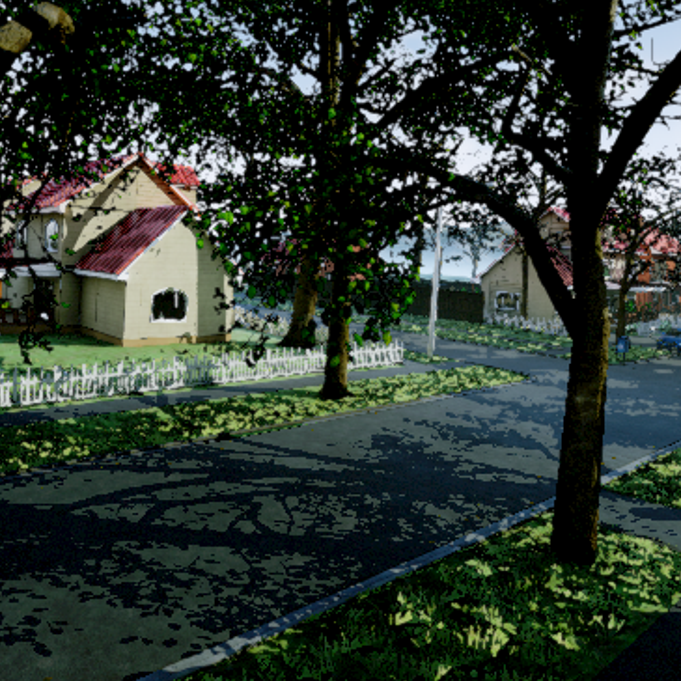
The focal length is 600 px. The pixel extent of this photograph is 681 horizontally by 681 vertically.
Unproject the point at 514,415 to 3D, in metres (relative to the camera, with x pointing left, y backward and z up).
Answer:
(-5.48, -20.91, -2.33)

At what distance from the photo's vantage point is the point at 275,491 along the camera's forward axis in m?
12.5

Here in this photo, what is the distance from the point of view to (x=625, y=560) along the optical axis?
435 inches

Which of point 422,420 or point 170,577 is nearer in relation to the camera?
point 170,577

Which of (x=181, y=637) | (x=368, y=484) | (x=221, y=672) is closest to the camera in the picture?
(x=221, y=672)

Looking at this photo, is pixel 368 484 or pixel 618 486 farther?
pixel 618 486

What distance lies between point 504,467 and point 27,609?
11.2 meters

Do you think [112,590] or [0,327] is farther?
[0,327]

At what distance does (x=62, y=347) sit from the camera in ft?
81.0

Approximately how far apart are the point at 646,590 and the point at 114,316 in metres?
22.6

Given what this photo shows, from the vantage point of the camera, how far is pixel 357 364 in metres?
26.1

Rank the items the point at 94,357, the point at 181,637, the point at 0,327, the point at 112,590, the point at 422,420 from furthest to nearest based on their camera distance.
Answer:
the point at 0,327 → the point at 94,357 → the point at 422,420 → the point at 112,590 → the point at 181,637

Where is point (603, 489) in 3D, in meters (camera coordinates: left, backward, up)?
(-5.72, -14.76, -3.24)

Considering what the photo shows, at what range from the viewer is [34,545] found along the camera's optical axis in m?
9.27

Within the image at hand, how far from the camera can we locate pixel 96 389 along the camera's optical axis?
60.8 feet

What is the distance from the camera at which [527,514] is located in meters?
13.0

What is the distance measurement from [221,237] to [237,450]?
8786mm

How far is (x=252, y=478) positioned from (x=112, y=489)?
2.96m

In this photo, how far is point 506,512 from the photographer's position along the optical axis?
12914mm

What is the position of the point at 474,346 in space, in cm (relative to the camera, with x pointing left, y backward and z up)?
(-763, -3701, -16)

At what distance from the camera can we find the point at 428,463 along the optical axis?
600 inches

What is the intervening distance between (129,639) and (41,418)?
31.2 feet

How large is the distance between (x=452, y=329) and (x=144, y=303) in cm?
2431
